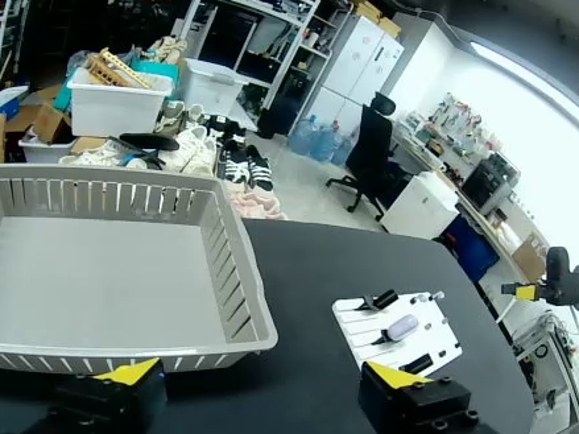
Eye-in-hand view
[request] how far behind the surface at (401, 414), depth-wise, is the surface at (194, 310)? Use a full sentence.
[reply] The additional distance from the camera to the surface at (194, 310), beyond the surface at (401, 414), is 8.5 inches.
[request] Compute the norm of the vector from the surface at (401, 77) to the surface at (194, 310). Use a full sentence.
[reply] distance from the surface at (401, 77) to the surface at (194, 310) is roughly 154.8 inches
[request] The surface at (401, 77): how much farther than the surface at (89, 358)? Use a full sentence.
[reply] Behind the surface at (89, 358), at a greater camera distance, sits the surface at (401, 77), by 121.5 inches.
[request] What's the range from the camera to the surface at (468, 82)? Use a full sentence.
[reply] The camera sees the surface at (468, 82) at a depth of 115.9 inches.
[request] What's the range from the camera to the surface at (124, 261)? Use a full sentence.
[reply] From the viewpoint of this photo, the surface at (124, 261) is 11.5 inches away.
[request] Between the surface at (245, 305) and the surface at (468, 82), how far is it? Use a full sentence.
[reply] As the crow flies, the surface at (468, 82) to the surface at (245, 305) is 165.9 inches.
